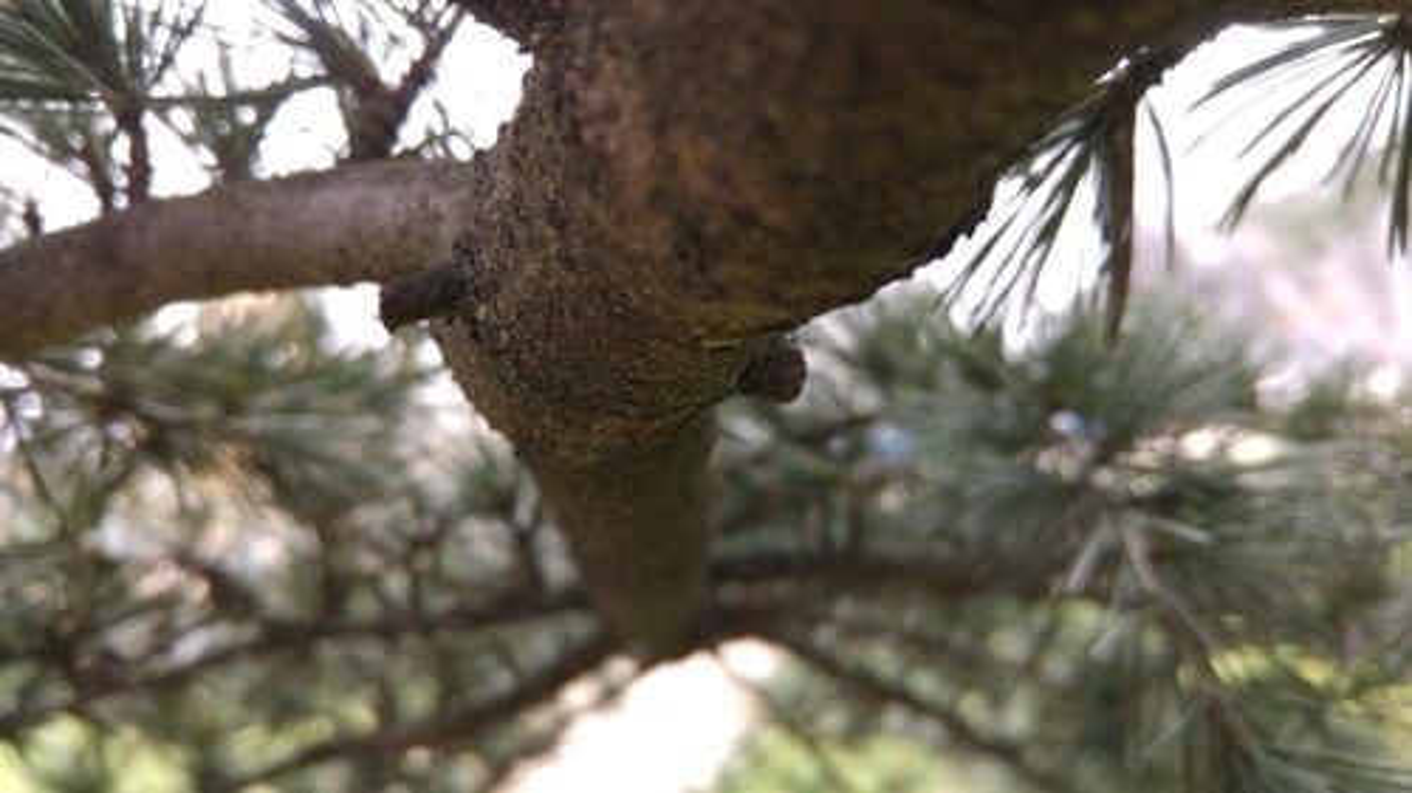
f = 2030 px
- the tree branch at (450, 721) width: 1.6 cm
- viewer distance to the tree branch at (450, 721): 108.4 cm
